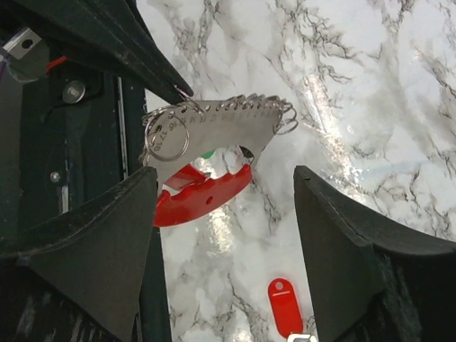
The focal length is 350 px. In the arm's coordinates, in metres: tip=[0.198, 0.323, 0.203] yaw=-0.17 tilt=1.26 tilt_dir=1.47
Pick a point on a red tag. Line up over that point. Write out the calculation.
Red tag: pixel (281, 290)
Where the gripper would land: (275, 225)
Gap right in the image ≈ 0.003 m
Gap up in the image ≈ -0.054 m
Image right, in the arm's axes = (cos(yaw), sin(yaw)) = (cos(-0.17), sin(-0.17)) = (0.986, -0.169)
Image up, in the arm's axes = (-sin(yaw), cos(yaw)) = (0.169, 0.986)
Move = gap right × image right + gap up × image up = 0.003 × (0.986, -0.169) + (-0.054) × (0.169, 0.986) = (-0.006, -0.054) m
Target = tip + move = (0.198, 0.323) + (-0.006, -0.054) = (0.192, 0.269) m
Length of the move = √((-0.006)² + (-0.054)²) = 0.054 m
Lined up already (within 0.02 m)? 0.054 ≥ 0.02, so no
